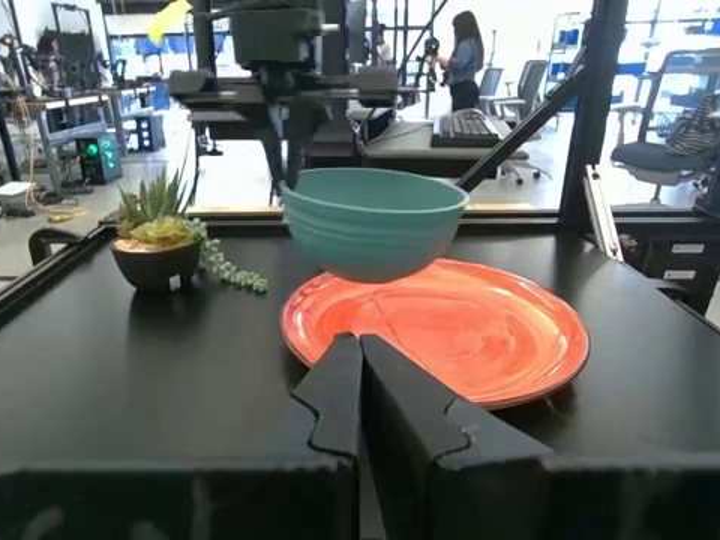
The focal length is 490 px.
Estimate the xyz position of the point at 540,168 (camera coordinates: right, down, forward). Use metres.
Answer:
(1.221, -0.689, 3.418)

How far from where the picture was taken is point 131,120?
524.9 cm

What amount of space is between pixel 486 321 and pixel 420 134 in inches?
34.50

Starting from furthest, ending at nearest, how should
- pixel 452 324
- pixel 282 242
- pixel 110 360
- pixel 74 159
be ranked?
pixel 74 159 → pixel 282 242 → pixel 452 324 → pixel 110 360

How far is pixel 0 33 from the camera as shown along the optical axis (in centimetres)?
381.3

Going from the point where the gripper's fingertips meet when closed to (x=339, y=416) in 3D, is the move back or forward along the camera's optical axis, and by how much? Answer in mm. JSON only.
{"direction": "back", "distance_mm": 41}

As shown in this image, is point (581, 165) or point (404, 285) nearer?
point (404, 285)

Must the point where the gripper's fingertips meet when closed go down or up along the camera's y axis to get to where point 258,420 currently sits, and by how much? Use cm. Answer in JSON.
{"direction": "down", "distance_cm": 9.2}

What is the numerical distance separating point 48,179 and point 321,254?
527.5 cm

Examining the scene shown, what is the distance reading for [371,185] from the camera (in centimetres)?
45.5

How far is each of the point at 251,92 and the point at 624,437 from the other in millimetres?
372

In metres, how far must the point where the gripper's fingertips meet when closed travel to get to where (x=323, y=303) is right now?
0.38

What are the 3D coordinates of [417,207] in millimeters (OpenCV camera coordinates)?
(50, -56, 440)

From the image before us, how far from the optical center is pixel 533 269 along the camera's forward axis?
2.058 ft

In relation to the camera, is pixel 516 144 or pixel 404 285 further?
pixel 516 144

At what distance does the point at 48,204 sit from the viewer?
13.460 ft

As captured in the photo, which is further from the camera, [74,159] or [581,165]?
[74,159]

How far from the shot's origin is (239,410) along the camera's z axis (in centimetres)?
36.5

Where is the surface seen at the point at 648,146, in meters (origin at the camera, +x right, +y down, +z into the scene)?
(1.892, -0.815, 3.355)

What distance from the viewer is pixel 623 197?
3.47m

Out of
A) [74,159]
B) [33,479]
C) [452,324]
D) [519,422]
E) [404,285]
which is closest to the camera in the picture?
[33,479]

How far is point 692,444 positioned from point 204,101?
433 mm

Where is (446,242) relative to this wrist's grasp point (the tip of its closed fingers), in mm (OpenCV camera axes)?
(63, -41, 260)

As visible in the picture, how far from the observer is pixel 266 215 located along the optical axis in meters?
0.79

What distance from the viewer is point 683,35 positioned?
3.72 m

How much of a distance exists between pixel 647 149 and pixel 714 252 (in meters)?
2.97

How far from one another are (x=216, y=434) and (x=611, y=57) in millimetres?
688
